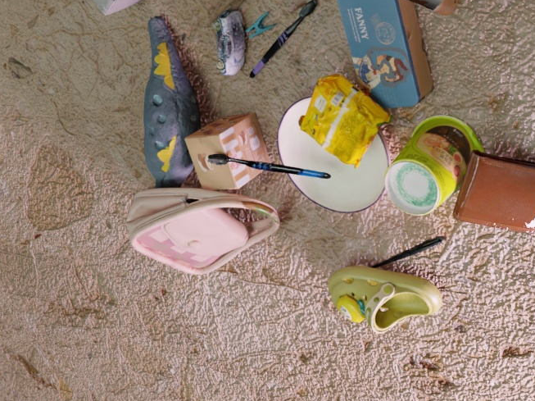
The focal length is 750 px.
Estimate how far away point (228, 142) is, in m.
1.159
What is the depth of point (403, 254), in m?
1.147
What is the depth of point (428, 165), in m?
0.947
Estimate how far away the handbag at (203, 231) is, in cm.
123.2
